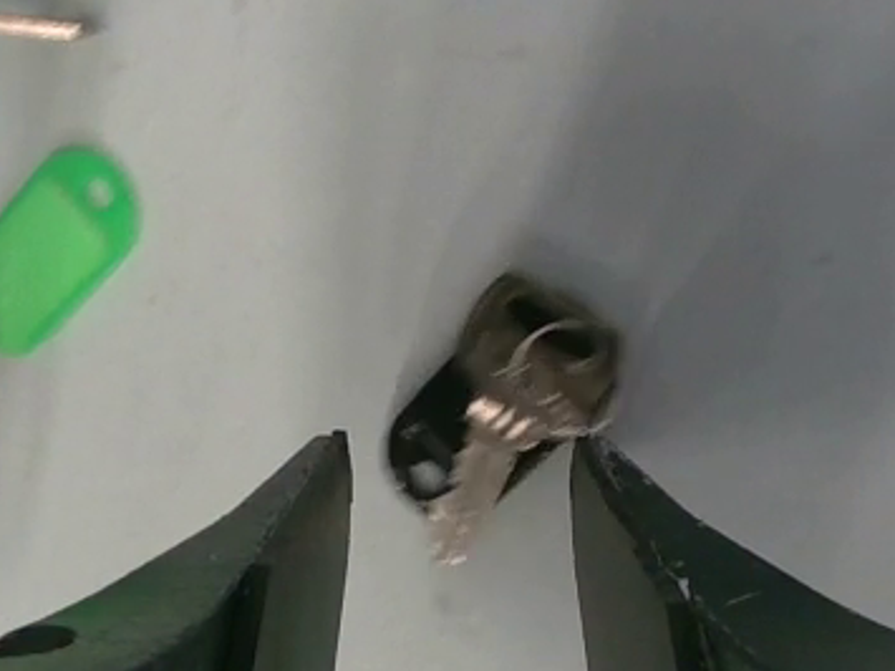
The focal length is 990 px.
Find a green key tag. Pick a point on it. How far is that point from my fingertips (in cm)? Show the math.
Where the fingertips would meet: at (460, 456), depth ≈ 14.9 cm
Green key tag: at (66, 230), depth ≈ 17.8 cm
Forward = object depth - fingertip depth = 17.8 - 14.9 = 2.9 cm
Right of the fingertips ≈ -7.1 cm
Down from the fingertips ≈ -3.7 cm
Straight-line distance = sqrt(forward^2 + right^2 + down^2) = sqrt(2.9^2 + (-7.1)^2 + (-3.7)^2) = 8.5 cm
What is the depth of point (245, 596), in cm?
8.6
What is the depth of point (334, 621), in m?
0.13
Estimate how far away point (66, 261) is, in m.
0.18
